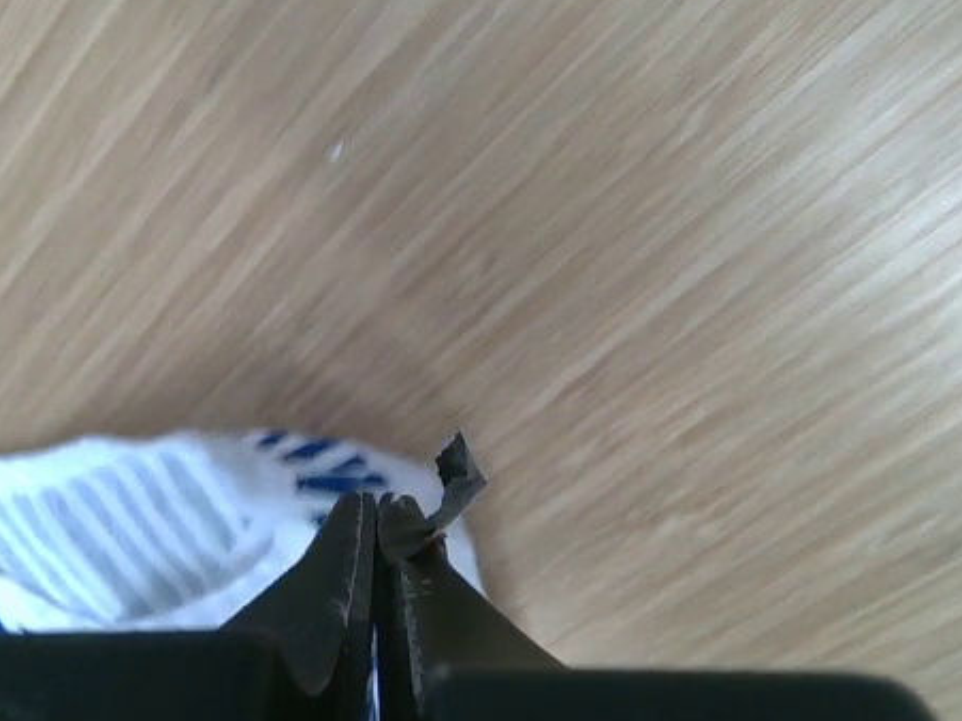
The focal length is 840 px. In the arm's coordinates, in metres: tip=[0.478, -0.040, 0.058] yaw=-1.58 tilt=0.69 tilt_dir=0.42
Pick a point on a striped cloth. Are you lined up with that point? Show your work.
Striped cloth: at (88, 534)
Going straight down, the gripper lands at: (437, 457)
Gap right in the image ≈ -0.098 m
Gap up in the image ≈ -0.033 m
Image right, in the arm's axes = (cos(yaw), sin(yaw)) = (cos(-1.58), sin(-1.58)) = (-0.009, -1.000)
Image up, in the arm's axes = (-sin(yaw), cos(yaw)) = (1.000, -0.009)
Move = gap right × image right + gap up × image up = -0.098 × (-0.009, -1.000) + (-0.033) × (1.000, -0.009) = (-0.032, 0.098) m
New position = tip + move = (0.478, -0.040) + (-0.032, 0.098) = (0.446, 0.058) m
Length of the move = √((-0.032)² + 0.098²) = 0.103 m
Lined up (within 0.02 m)? 0.103 ≥ 0.02, so no
